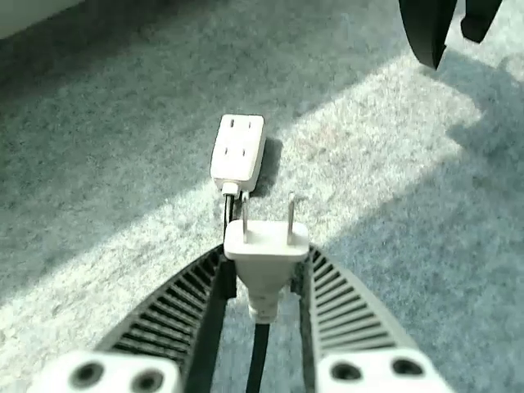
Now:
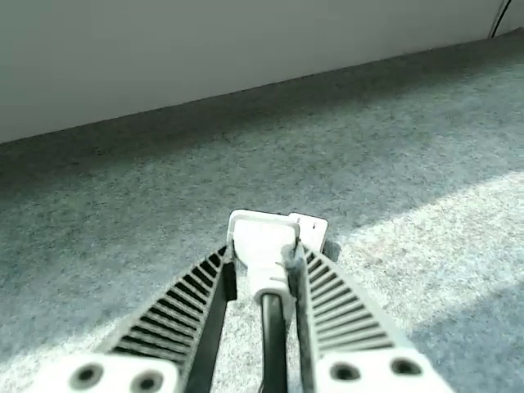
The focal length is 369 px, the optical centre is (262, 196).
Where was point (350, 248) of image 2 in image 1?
[292, 142]
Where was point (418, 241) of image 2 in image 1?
[361, 120]
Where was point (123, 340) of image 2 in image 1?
on the gripper
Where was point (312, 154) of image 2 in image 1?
[243, 37]
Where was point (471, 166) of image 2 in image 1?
hidden
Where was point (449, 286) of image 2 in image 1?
[392, 163]
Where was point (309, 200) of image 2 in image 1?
[246, 94]
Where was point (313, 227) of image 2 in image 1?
[249, 126]
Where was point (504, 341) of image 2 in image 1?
[447, 209]
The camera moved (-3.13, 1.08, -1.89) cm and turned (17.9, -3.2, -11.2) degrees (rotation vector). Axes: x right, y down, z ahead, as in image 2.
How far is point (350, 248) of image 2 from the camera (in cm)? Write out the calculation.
Same point in image 1: (292, 142)
Lens distortion: small
Corrected for the turn = (292, 142) rotated by (-17.9, 3.2, 11.2) degrees = (312, 267)
Shift in x = 312 - 350 = -38 px
Pixels from centre = 312 - 262 = 50 px
Depth = (focal length × move right - pixels from centre × move ahead) / shift = (369 × (-3.13) - 50 × (-1.89)) / (-38) = (-1154.97 - (-94.5)) / (-38) = -1060.47 / (-38) = 27.9 cm
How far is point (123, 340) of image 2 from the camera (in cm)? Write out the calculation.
Same point in image 1: it moves with the camera, so can't triangulate
Estimated depth ≈ 8.2 cm
